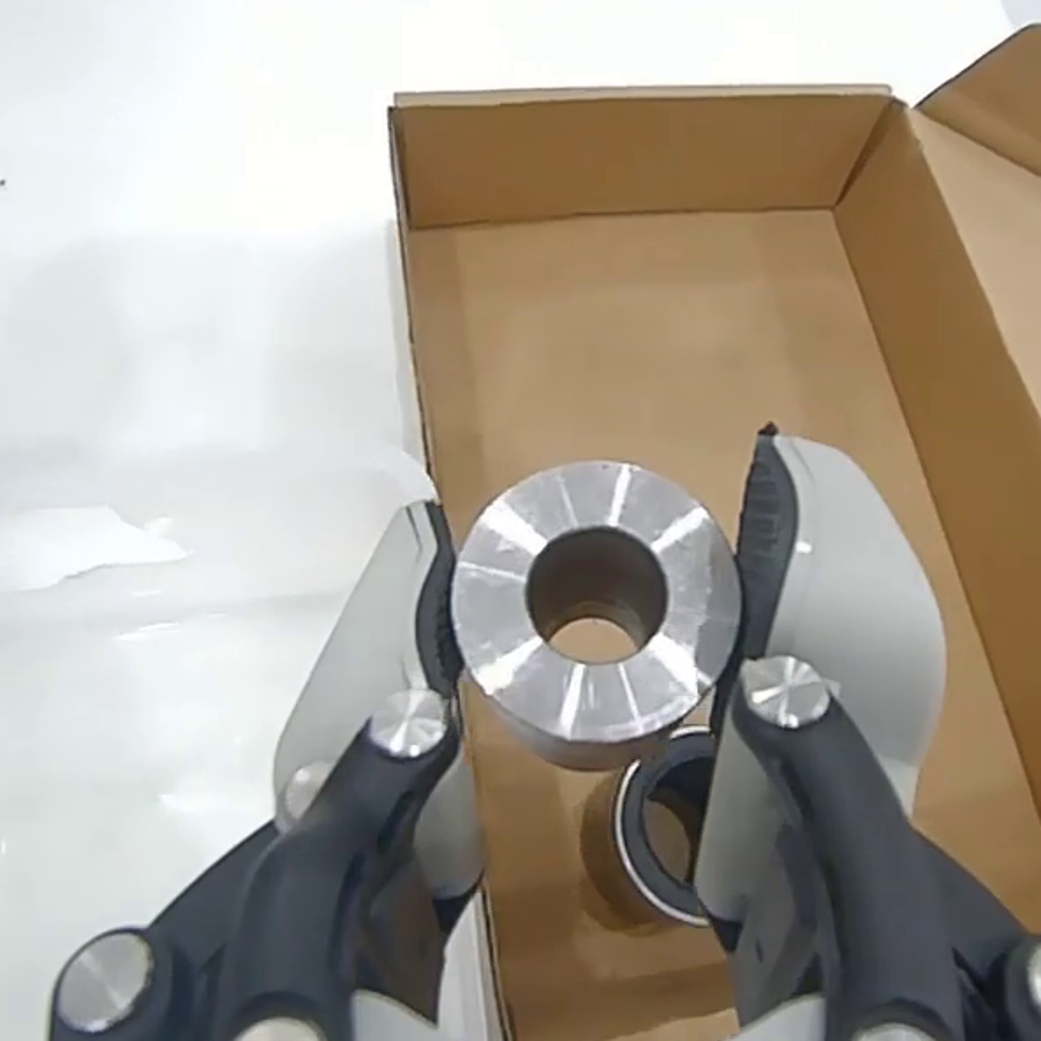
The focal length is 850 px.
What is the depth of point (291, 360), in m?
0.334
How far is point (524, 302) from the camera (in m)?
0.356
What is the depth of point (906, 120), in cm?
34.5
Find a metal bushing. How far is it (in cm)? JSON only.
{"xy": [589, 712], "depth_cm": 10.6}
